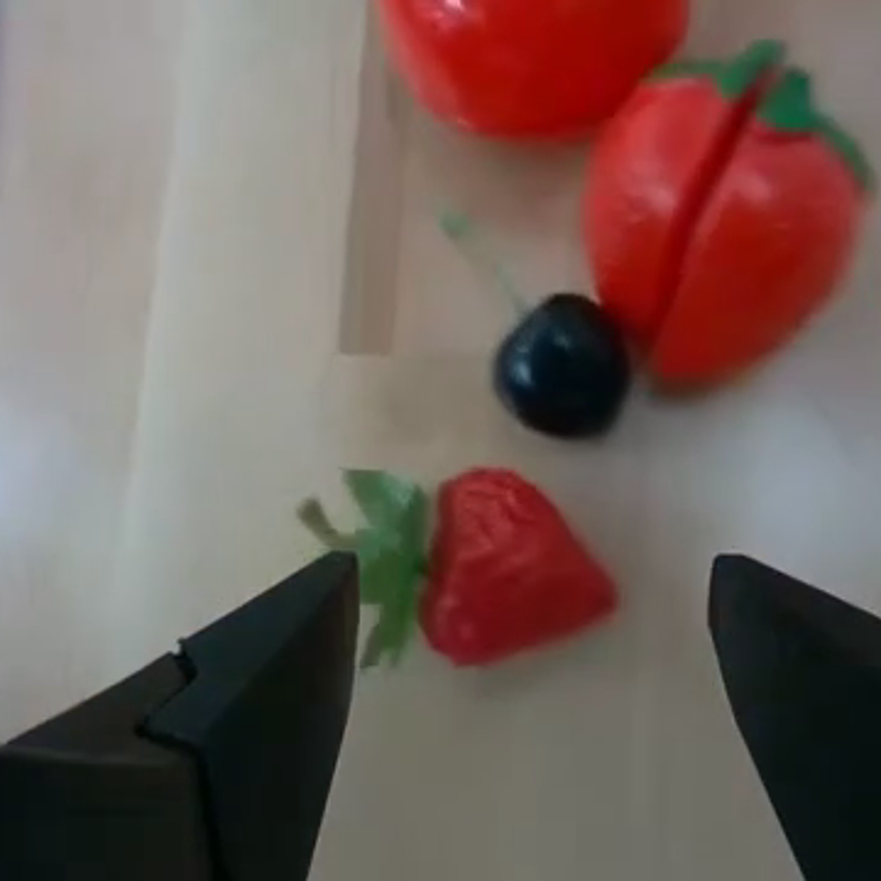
> Tell me the name of whichever is closer to the gripper's fingertips, the small strawberry at (x=495, y=568) or the split red fruit at (x=723, y=219).
small strawberry
> Horizontally in the photo, is the path from the dark cherry at (x=561, y=368) to the split red fruit at (x=723, y=219) to the right or to the left?
right
> To reach the tomato at (x=529, y=50), which way would the split red fruit at (x=723, y=219) need to slide across the image, right or left?
left
> In the image, going from the tomato at (x=529, y=50) to the small strawberry at (x=495, y=568), is the direction up or down?
down
> Should the gripper move down or up in the image if it needs to back off from the dark cherry at (x=561, y=368)?
down
